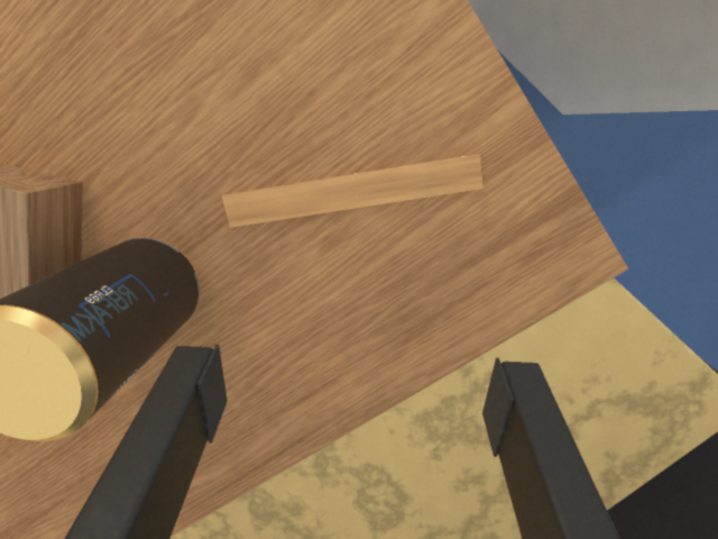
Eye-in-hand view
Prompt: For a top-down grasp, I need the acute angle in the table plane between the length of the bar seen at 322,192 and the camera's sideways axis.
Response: about 9 degrees

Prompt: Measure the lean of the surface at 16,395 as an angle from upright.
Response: about 90 degrees

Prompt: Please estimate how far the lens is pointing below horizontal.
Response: about 71 degrees

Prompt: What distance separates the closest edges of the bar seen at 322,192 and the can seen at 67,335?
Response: about 3.6cm

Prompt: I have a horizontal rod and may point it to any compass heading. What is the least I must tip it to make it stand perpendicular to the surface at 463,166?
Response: about 90 degrees

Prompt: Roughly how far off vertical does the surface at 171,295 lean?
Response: about 0 degrees

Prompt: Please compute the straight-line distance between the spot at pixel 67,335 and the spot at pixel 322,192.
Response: about 15.2cm

